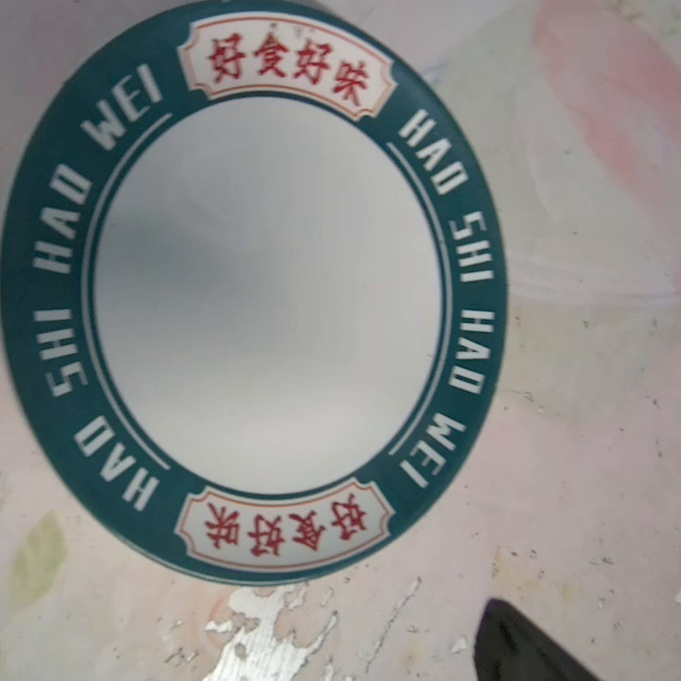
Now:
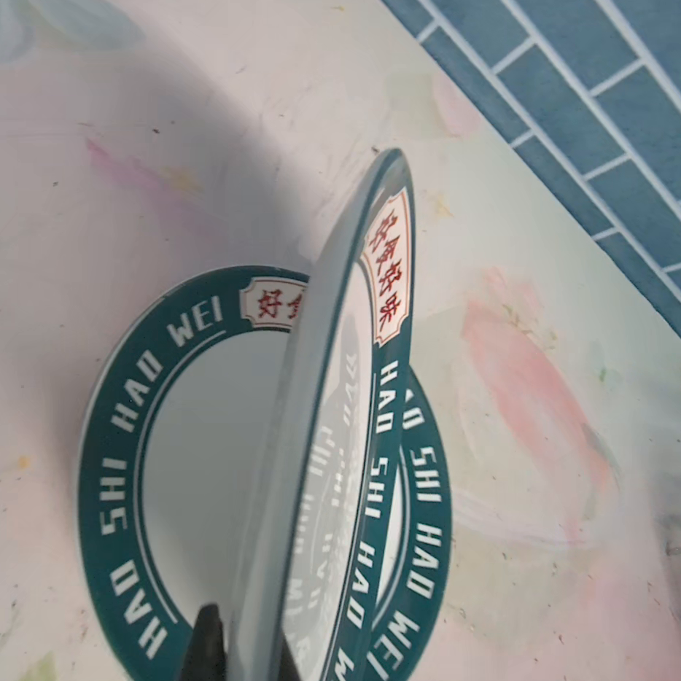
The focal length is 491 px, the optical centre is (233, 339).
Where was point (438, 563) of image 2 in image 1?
[490, 353]
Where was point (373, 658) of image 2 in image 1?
[409, 465]
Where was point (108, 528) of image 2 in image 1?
[61, 389]
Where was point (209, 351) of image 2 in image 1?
[154, 147]
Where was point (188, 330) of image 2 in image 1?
[115, 124]
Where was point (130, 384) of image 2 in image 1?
[48, 214]
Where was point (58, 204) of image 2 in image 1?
out of view
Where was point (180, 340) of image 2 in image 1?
[107, 141]
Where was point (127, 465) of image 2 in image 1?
[72, 313]
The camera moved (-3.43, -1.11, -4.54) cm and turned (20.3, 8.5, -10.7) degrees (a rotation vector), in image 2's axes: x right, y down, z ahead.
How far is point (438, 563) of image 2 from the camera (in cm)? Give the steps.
Same point in image 1: (490, 353)
Lens distortion: small, but non-square pixels can throw off triangulation
Depth ≈ 23.0 cm
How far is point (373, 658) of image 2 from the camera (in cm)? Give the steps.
Same point in image 1: (409, 465)
Lens distortion: small, but non-square pixels can throw off triangulation
Depth ≈ 20.4 cm
